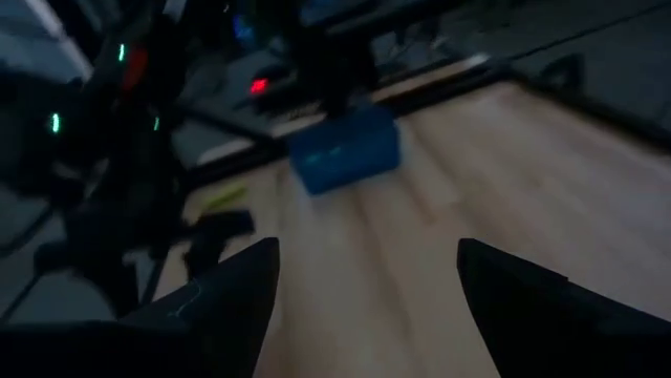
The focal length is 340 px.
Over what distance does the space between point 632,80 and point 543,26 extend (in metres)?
1.375

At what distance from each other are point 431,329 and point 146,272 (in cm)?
45.4

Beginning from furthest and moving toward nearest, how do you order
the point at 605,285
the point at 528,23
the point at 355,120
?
the point at 528,23 > the point at 355,120 > the point at 605,285

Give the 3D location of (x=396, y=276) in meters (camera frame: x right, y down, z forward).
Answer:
(0.069, 0.101, 0.400)

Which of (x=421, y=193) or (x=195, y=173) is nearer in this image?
(x=421, y=193)

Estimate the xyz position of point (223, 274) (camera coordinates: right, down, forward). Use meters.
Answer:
(-0.026, 0.019, 0.077)

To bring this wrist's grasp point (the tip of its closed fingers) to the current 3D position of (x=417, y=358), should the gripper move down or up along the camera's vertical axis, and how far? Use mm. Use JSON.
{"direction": "down", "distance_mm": 140}

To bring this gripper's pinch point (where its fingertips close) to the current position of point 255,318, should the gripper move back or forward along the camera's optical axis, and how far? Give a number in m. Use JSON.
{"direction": "back", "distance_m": 0.025}

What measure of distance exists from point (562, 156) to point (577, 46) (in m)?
2.810

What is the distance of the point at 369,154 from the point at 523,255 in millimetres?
270

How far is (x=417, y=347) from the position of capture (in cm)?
32.8

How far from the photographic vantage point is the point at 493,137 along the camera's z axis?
0.568 metres

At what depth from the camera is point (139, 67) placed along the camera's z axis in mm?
311

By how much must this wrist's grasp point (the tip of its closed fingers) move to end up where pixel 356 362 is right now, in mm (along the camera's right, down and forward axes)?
(8, 151, 224)

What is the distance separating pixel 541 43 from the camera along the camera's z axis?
2823mm

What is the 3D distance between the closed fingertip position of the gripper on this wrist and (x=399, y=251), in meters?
0.333

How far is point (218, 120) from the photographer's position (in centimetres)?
66.3

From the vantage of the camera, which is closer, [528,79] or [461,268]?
[461,268]

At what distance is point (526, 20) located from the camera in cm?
335.5

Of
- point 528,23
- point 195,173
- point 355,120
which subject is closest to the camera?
point 355,120

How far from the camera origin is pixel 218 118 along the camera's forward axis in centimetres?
66.4

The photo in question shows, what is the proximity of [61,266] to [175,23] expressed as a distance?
10.14 inches

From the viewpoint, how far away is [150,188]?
0.994ft

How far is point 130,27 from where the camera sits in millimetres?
334

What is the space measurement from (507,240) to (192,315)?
405 millimetres

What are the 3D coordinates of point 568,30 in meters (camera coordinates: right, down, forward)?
(1.954, -1.350, 2.862)

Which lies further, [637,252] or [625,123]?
[625,123]
